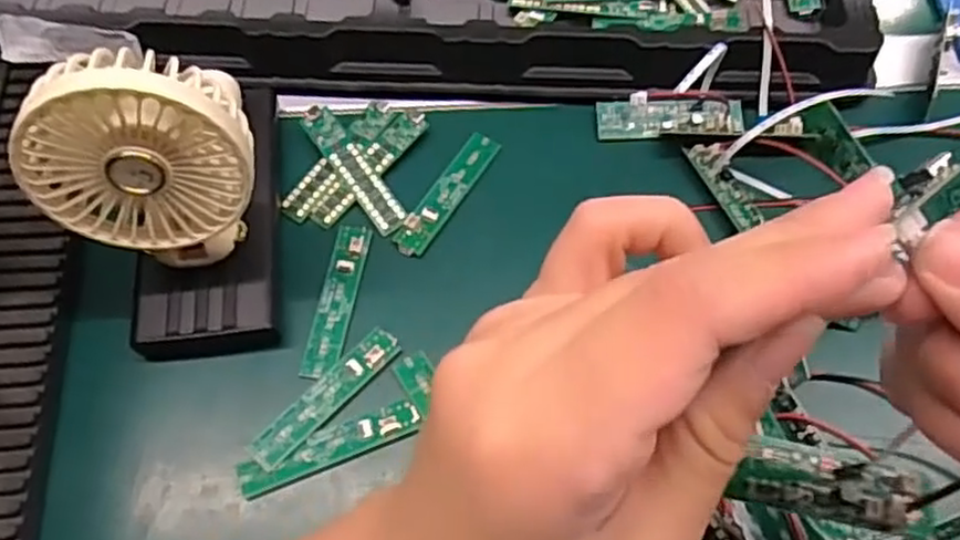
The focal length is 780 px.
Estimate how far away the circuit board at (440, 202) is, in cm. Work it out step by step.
Opposite edges: (489, 137), (401, 253)
True span ≈ 8.0 cm
Span in pixels = √((489 − 401)² + (253 − 137)²) = 146 px
Depth = focal length × true span / span in pixels = 780 × 8.0 / 146 = 42.7 cm
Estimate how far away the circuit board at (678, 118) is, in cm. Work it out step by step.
Opposite edges: (595, 119), (742, 113)
True span ≈ 8.4 cm
Span in pixels = √((742 − 595)² + (119 − 113)²) = 147 px
Depth = focal length × true span / span in pixels = 780 × 8.4 / 147 = 44.6 cm
